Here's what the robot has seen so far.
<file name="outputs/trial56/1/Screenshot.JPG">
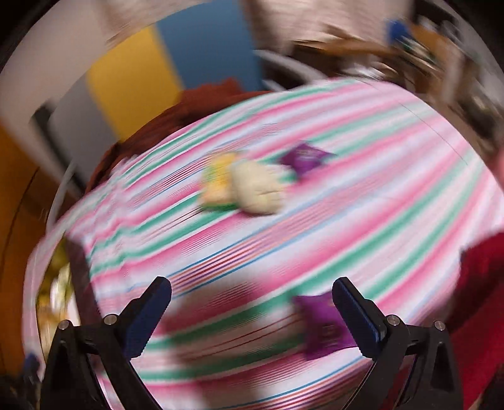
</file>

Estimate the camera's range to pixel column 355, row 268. Roughly 178 mm.
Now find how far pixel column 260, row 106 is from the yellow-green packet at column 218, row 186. 214 mm
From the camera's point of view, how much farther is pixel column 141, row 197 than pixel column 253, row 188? 99 mm farther.
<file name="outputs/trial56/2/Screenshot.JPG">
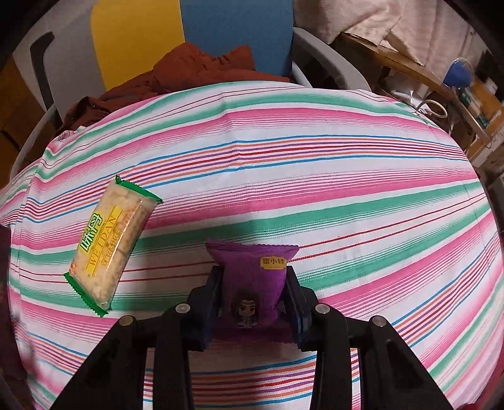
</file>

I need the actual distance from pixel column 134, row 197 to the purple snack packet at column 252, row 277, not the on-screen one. Roughly 106 mm in a straight line.
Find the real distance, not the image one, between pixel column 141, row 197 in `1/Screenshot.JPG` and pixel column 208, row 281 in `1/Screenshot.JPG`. ~208 mm
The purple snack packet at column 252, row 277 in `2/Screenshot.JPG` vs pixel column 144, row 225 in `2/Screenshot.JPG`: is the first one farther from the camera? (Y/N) N
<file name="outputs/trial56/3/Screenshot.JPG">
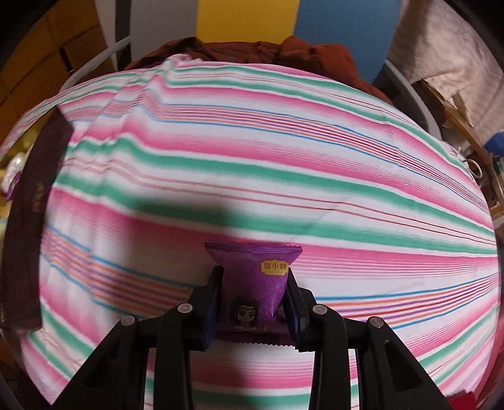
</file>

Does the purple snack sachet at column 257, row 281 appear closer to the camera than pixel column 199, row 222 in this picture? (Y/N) Y
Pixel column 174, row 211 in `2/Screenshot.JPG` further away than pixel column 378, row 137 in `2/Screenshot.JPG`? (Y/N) N
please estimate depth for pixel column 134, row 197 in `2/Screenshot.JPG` Around 128 mm.
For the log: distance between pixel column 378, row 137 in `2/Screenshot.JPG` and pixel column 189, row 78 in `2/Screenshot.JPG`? Just about 245 mm.
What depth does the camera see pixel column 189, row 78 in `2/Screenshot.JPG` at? 195 mm from the camera.
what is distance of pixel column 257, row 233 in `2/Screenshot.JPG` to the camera Depth: 134 mm.
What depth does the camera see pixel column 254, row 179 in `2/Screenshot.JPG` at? It's roughly 150 mm from the lens.
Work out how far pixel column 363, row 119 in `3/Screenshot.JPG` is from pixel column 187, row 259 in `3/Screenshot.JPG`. Best guess: 261 mm.
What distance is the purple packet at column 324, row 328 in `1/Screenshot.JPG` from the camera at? It's 135 mm away.
